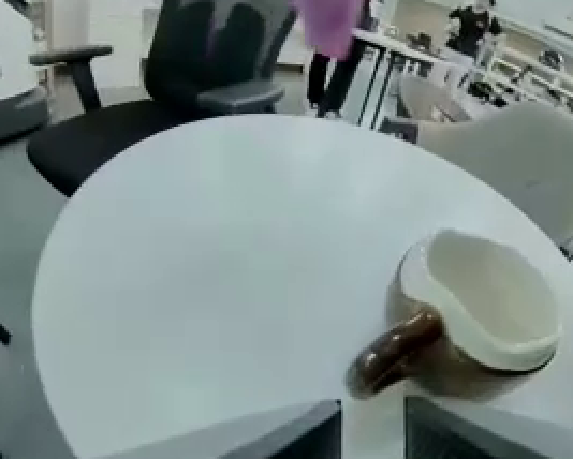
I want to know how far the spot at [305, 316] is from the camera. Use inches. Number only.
7.8

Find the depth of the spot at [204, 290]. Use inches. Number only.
7.7

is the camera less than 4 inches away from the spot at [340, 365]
nope

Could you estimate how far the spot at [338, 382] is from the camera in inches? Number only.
6.9

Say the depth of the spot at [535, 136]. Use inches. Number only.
21.3

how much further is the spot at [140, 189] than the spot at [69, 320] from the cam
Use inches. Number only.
2.6

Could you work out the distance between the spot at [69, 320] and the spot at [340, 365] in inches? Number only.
6.1

